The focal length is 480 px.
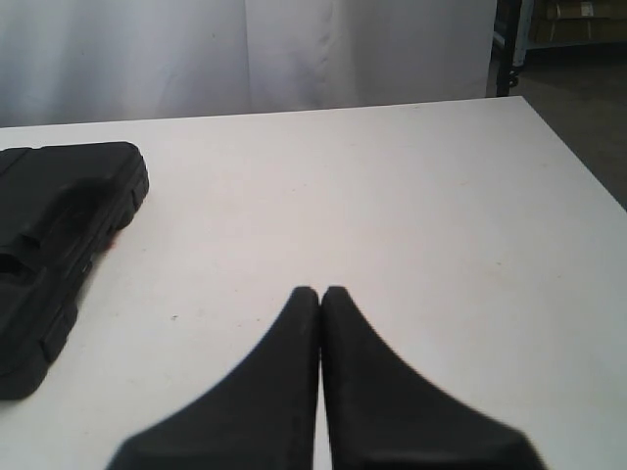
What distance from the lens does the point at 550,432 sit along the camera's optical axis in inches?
10.88

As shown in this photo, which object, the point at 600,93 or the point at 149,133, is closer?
the point at 149,133

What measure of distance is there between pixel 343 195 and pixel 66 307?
0.871 ft

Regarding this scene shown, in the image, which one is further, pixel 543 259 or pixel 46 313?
pixel 543 259

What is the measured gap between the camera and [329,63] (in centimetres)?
77.8

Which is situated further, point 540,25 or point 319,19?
point 540,25

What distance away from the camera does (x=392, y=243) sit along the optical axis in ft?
1.385

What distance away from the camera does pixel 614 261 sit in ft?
1.268

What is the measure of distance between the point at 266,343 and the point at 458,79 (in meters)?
0.830

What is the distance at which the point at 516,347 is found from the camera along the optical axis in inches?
12.79

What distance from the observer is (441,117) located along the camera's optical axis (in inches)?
24.59

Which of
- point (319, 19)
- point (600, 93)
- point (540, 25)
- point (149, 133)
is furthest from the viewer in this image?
point (540, 25)

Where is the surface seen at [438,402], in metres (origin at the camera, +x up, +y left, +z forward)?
(-0.026, -0.017, 0.067)

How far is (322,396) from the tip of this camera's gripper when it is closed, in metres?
0.170

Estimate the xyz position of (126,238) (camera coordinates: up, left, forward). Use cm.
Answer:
(-2.2, 17.4, 45.4)

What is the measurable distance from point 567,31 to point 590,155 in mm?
977

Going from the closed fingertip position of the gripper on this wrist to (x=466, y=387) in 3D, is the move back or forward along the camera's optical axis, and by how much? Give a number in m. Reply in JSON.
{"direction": "forward", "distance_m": 0.183}

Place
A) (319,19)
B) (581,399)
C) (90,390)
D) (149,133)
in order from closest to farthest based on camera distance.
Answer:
(581,399)
(90,390)
(149,133)
(319,19)

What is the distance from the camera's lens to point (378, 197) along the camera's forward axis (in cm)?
48.2

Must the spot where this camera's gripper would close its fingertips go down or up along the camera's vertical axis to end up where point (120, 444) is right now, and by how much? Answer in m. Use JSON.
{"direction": "down", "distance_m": 0.101}

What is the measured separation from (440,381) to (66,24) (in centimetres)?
75.5

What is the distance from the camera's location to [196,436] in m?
0.056

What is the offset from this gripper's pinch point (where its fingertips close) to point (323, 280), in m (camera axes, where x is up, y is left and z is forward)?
(-0.019, -0.008, 0.269)

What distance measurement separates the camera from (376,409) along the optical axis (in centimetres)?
6.4

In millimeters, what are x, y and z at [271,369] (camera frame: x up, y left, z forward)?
(-25, 7, 78)

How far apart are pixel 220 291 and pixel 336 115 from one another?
1.145 feet

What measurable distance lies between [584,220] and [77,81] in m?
0.758
